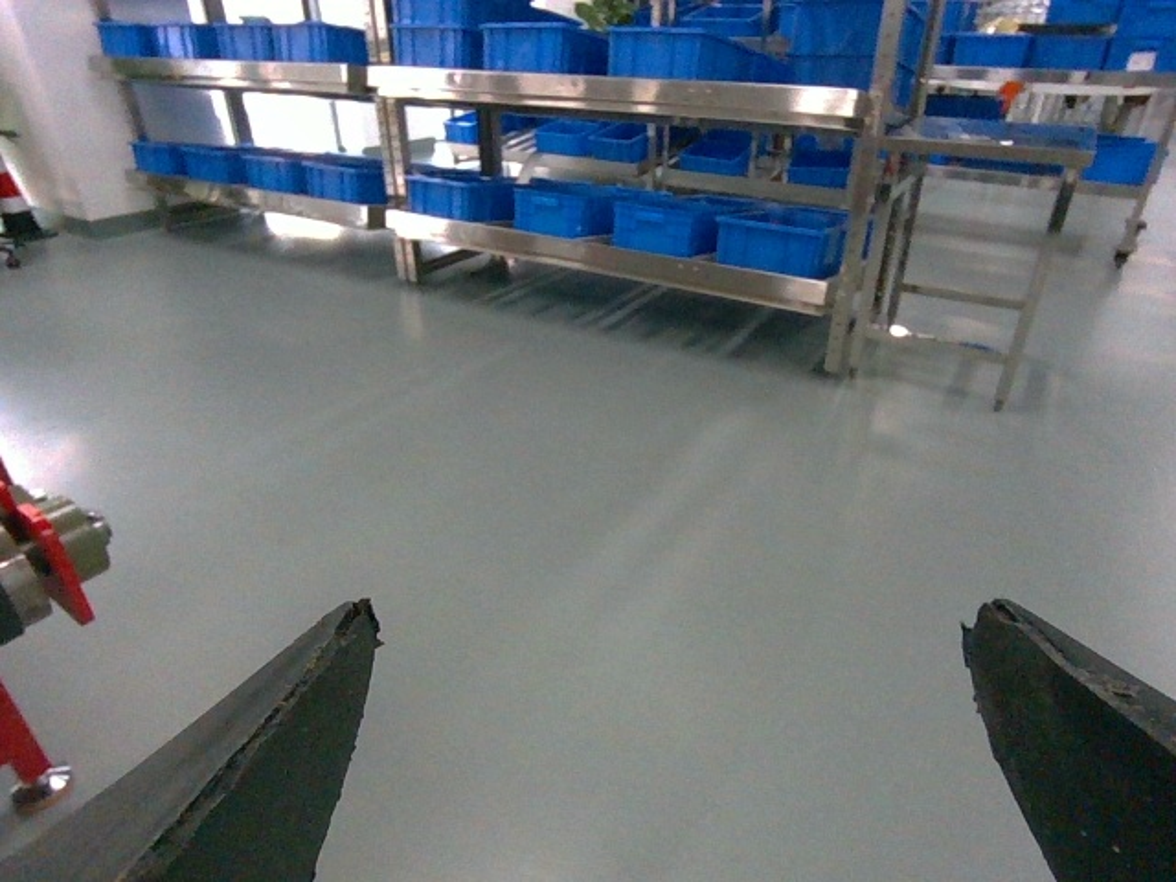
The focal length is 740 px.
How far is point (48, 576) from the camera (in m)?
0.512
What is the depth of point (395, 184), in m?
3.099
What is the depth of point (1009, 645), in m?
0.092
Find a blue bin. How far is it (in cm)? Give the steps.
Position in the image: (781, 247)
Edges: (719, 232), (843, 247)
Apparent span = sqrt((843 - 719)^2 + (247 - 232)^2) = 125 px
True span ≈ 40.7 cm
Depth = focal length * true span / apparent span = 740 * 40.7 / 125 = 240.9 cm
